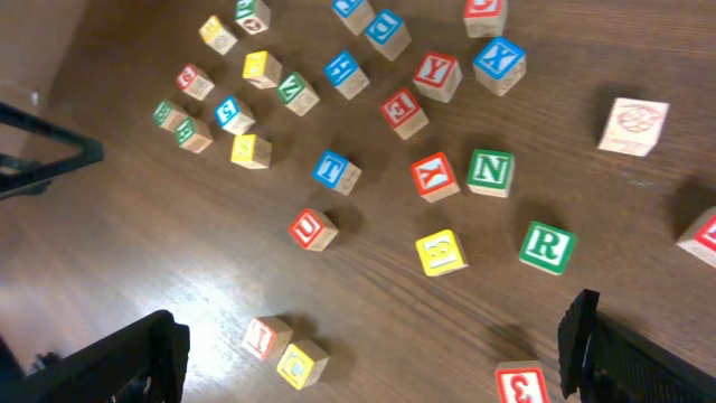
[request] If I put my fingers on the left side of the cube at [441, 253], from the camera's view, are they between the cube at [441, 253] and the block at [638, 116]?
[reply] no
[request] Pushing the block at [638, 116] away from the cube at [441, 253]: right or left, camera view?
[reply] right
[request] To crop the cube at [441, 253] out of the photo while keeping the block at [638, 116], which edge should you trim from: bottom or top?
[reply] bottom
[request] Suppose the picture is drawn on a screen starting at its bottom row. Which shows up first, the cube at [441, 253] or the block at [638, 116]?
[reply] the cube
